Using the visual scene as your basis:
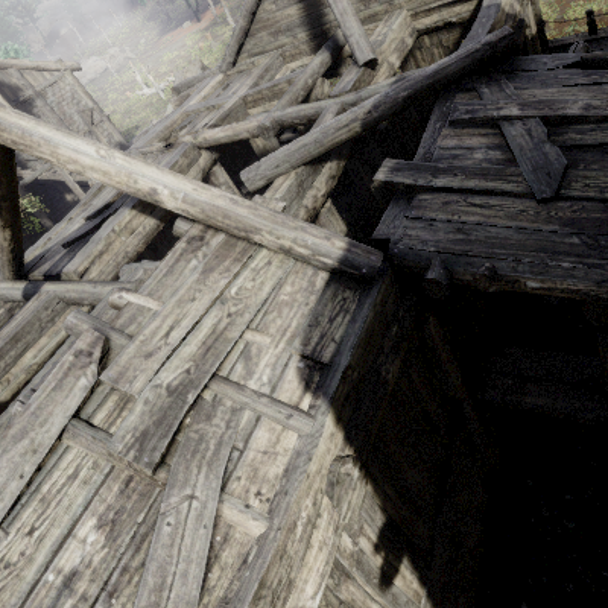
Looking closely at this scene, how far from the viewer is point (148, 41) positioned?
60302 mm

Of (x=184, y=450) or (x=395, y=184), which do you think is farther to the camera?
(x=395, y=184)

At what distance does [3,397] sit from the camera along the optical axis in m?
8.27

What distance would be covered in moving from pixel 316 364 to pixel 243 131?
24.5 ft

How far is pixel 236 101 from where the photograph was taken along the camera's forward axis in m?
12.4

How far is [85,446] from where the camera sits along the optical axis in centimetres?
427

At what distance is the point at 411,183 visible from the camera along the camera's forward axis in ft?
19.7

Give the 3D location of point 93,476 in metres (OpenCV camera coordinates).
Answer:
(-1.73, 1.41, 4.16)

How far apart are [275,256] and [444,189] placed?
224cm

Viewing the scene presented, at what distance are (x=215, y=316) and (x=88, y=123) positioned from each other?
23256 mm

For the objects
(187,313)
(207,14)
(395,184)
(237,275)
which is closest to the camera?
(187,313)

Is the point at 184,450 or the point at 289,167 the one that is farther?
the point at 289,167

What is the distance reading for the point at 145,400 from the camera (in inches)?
169

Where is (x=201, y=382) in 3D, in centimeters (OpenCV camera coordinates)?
(-92, 69, 445)

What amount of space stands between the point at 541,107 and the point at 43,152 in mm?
6381

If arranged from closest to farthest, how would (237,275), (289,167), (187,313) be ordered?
1. (187,313)
2. (237,275)
3. (289,167)

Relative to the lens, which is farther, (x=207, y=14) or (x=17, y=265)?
(x=207, y=14)

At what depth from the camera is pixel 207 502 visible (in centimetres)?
399

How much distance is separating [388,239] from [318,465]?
2.68 metres

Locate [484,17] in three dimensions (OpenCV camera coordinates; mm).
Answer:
(3563, -5679, 9171)

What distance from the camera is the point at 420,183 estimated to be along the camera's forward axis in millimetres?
5975

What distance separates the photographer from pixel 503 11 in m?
9.52

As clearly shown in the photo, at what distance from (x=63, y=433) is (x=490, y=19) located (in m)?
9.94
